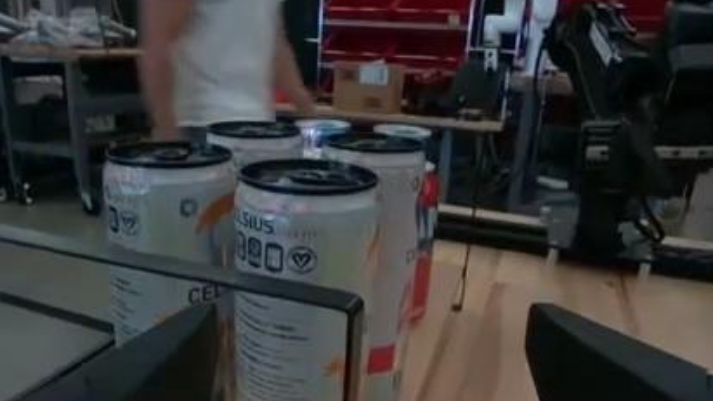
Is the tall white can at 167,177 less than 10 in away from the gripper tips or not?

yes

